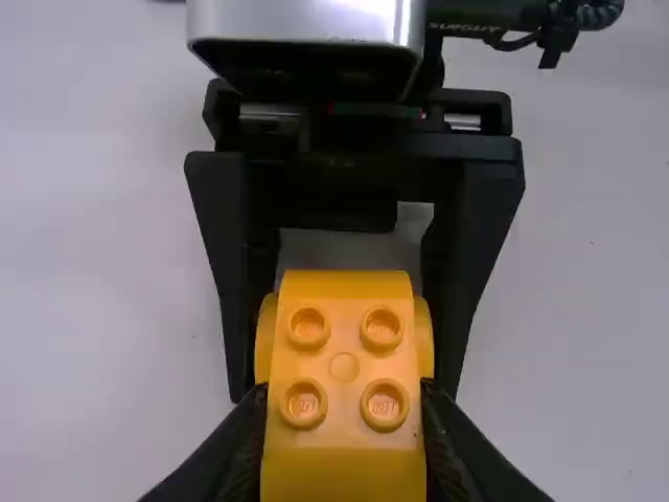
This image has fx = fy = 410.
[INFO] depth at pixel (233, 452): 63 millimetres
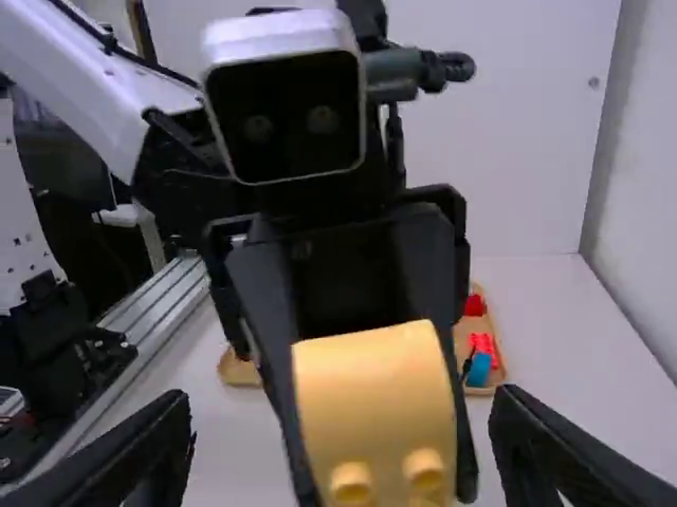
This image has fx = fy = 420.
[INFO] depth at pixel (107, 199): 1079 millimetres
